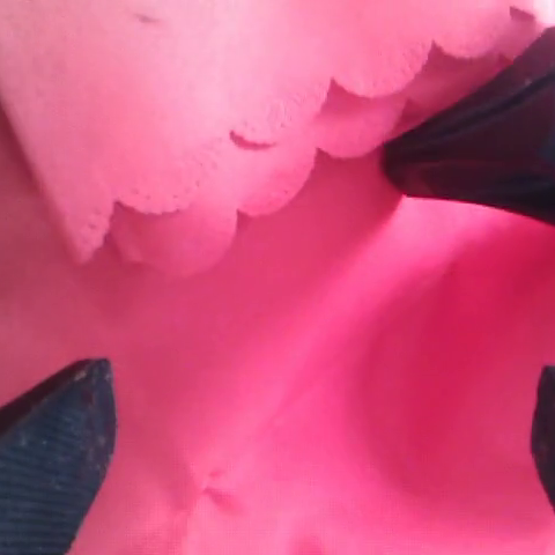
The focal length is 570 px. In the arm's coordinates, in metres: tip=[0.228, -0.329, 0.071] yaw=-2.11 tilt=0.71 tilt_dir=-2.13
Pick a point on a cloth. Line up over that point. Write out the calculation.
Cloth: at (306, 348)
Where the gripper would land: (171, 289)
Error right in the image ~ 0.049 m
Error up in the image ~ -0.037 m
Image right, in the arm's axes = (cos(yaw), sin(yaw)) = (cos(-2.11), sin(-2.11)) = (-0.513, -0.858)
Image up, in the arm's axes = (-sin(yaw), cos(yaw)) = (0.858, -0.513)
Move = error right * image right + error up * image up = 0.049 * (-0.513, -0.858) + (-0.037) * (0.858, -0.513) = (-0.057, -0.023) m
Target = tip + move = (0.228, -0.329) + (-0.057, -0.023) = (0.171, -0.352) m
Distance to move = sqrt((-0.057)**2 + (-0.023)**2) = 0.061 m
Lined up before the move (within 0.02 m)? 0.061 >= 0.02, so no
